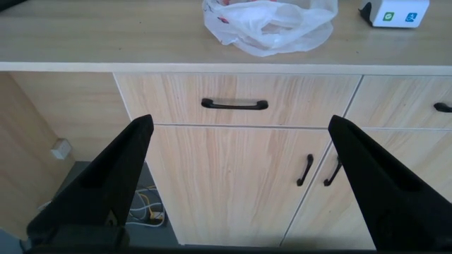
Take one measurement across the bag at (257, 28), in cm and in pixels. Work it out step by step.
Physical span ~ 21.7 cm
Edge pixels: (207, 28), (332, 28)
Apparent span = 332 - 207 = 125 px
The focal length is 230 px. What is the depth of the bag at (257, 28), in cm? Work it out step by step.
Distance from the camera = focal length * physical span / apparent span = 230 * 21.7 / 125 = 39.9 cm
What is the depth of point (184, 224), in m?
0.860
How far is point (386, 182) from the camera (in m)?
0.082
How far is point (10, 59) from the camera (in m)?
0.386
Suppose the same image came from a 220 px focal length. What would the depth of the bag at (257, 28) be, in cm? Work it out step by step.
Distance from the camera = focal length * physical span / apparent span = 220 * 21.7 / 125 = 38.2 cm
